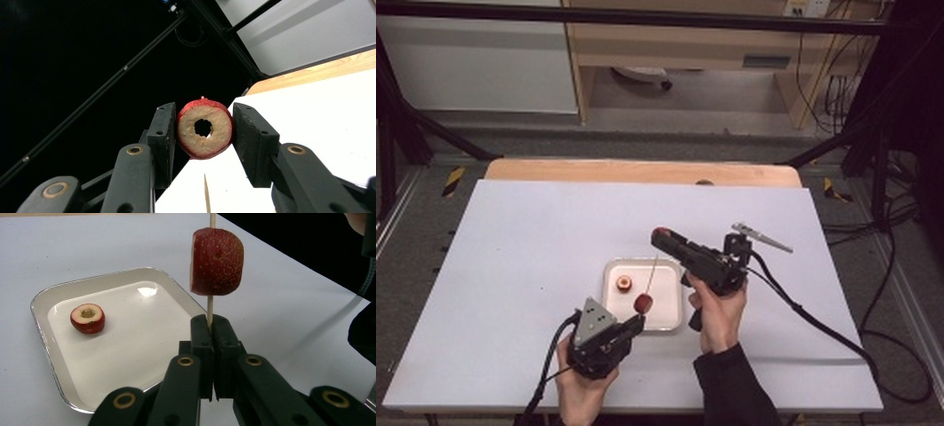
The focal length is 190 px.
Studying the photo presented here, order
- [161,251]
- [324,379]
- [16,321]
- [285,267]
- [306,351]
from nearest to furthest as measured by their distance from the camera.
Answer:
[16,321]
[324,379]
[306,351]
[161,251]
[285,267]

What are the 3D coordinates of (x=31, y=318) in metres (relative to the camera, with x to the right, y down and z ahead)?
(-0.154, -0.001, 0.188)

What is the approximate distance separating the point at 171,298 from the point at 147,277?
0.047m

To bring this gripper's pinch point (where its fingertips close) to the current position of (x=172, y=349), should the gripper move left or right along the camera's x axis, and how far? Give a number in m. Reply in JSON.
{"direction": "left", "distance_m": 0.025}

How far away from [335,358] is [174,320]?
0.670ft

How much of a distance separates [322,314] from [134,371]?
294mm

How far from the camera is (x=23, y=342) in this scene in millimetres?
169

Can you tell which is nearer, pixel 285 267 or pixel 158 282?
pixel 158 282

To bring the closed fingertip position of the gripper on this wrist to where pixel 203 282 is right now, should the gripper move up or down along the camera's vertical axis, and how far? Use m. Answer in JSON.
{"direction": "up", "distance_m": 0.022}

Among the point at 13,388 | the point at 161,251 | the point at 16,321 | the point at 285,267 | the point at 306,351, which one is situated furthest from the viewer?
the point at 285,267

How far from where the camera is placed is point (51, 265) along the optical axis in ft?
0.817

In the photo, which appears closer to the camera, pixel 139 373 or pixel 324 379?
pixel 139 373

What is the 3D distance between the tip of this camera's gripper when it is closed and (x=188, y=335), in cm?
9.9

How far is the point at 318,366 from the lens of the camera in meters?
0.221

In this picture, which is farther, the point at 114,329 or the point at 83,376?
the point at 114,329

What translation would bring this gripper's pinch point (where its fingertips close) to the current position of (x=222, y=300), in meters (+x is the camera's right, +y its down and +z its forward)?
(0.040, -0.033, 0.160)

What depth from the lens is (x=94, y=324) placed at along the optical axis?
17.6 cm

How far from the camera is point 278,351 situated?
0.225 meters

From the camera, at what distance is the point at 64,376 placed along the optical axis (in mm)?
150

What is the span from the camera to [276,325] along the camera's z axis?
0.257m

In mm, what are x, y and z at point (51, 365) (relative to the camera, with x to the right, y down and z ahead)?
(-100, 34, 141)

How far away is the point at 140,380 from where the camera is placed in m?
0.164

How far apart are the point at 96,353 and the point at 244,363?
14.8cm

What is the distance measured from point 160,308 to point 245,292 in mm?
144

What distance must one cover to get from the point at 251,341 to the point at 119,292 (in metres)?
0.170

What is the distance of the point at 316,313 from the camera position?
29.9cm

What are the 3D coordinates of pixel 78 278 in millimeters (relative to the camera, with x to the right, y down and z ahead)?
(-138, -52, 242)
